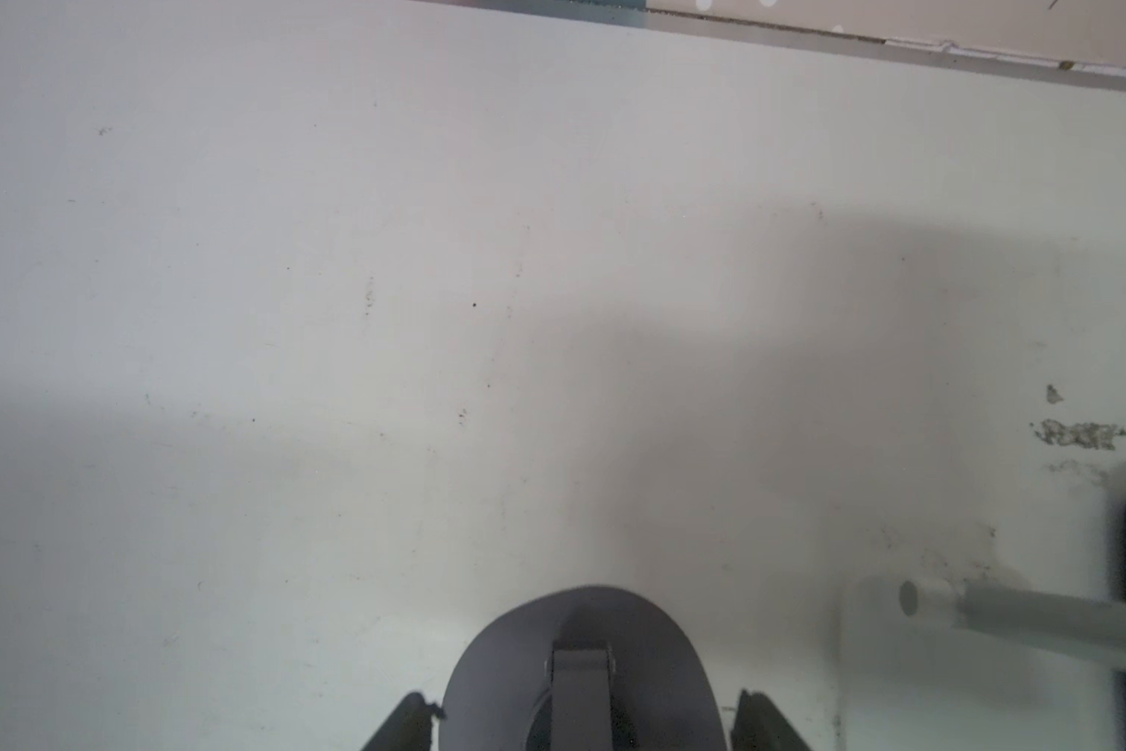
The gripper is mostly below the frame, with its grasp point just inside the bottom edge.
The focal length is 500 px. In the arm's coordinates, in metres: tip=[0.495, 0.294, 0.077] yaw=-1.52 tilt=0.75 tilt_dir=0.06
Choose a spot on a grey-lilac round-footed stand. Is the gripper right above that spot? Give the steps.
Grey-lilac round-footed stand: at (487, 689)
Spot straight below the gripper: (582, 718)
Error right in the picture ≈ -0.029 m
Error up in the picture ≈ -0.006 m (measured in the arm's xy plane; from this camera angle, the point appears above the landing spot)
Picture right, in the arm's axes = (cos(yaw), sin(yaw)) = (cos(-1.52), sin(-1.52)) = (0.051, -0.999)
Picture up, in the arm's axes = (-sin(yaw), cos(yaw)) = (0.999, 0.051)
Move = error right × picture right + error up × picture up = -0.029 × (0.051, -0.999) + (-0.006) × (0.999, 0.051) = (-0.007, 0.029) m
Target = tip + move = (0.495, 0.294) + (-0.007, 0.029) = (0.488, 0.323) m
Length of the move = √((-0.007)² + 0.029²) = 0.030 m
Lined up (within 0.02 m)? 0.030 ≥ 0.02, so no
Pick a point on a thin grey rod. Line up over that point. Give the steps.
Thin grey rod: at (1075, 620)
Spot straight below the gripper: (582, 718)
Error right in the picture ≈ 0.101 m
Error up in the picture ≈ 0.016 m
Picture right, in the arm's axes = (cos(yaw), sin(yaw)) = (cos(-1.52), sin(-1.52)) = (0.051, -0.999)
Picture up, in the arm's axes = (-sin(yaw), cos(yaw)) = (0.999, 0.051)
Move = error right × picture right + error up × picture up = 0.101 × (0.051, -0.999) + 0.016 × (0.999, 0.051) = (0.021, -0.100) m
Target = tip + move = (0.495, 0.294) + (0.021, -0.100) = (0.516, 0.194) m
Length of the move = √(0.021² + (-0.100)²) = 0.102 m
Lined up already (within 0.02 m)? 0.102 ≥ 0.02, so no
